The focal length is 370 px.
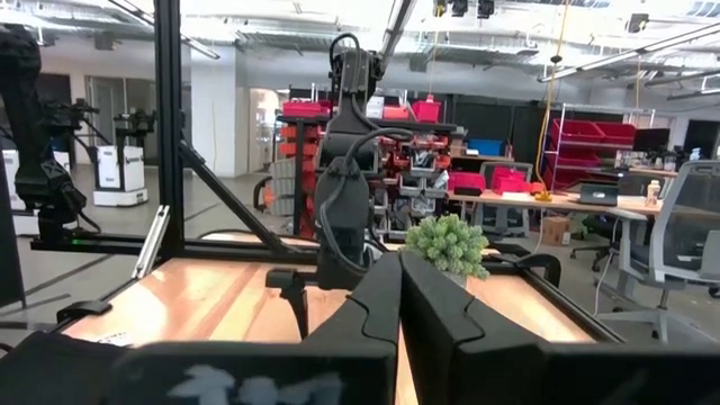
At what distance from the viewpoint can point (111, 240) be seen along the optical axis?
74.7 cm

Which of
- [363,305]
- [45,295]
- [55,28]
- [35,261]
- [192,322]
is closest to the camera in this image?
[363,305]

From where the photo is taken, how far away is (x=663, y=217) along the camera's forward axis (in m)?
1.980

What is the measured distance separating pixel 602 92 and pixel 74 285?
18.836 ft

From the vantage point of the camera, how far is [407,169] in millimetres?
2201

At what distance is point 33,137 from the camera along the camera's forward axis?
0.654 m

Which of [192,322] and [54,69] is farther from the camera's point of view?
[54,69]

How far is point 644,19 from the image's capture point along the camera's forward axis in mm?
3648

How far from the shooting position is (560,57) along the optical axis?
431.4 cm

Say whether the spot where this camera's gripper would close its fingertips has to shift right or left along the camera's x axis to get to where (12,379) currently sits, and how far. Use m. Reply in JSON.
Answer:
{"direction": "left", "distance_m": 0.342}

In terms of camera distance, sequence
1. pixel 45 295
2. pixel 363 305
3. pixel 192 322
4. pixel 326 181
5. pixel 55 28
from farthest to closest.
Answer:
1. pixel 55 28
2. pixel 45 295
3. pixel 192 322
4. pixel 326 181
5. pixel 363 305

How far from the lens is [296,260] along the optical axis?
73.4 centimetres

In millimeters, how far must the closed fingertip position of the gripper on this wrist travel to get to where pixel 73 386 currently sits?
403

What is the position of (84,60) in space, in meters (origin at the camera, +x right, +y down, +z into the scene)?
(-3.277, -1.697, 4.251)

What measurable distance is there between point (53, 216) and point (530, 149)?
13.307 feet

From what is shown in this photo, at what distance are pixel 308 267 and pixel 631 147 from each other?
4.258 metres

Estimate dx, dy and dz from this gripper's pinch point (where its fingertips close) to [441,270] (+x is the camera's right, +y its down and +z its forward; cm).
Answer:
(11.0, 8.2, 43.8)

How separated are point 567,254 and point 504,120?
151.6cm

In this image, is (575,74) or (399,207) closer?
(399,207)

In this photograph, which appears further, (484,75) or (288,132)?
(484,75)

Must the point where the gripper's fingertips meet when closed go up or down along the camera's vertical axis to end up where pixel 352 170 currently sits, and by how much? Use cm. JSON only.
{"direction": "up", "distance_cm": 5.4}

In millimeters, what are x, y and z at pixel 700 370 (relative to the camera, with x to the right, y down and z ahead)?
(31, 16, 33)

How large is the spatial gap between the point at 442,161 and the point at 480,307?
2.221 metres

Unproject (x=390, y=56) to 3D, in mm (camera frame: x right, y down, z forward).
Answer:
(365, -1834, 4528)

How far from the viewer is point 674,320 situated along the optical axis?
2064 mm

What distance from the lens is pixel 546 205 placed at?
2.181 metres

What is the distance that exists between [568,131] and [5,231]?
180.59 inches
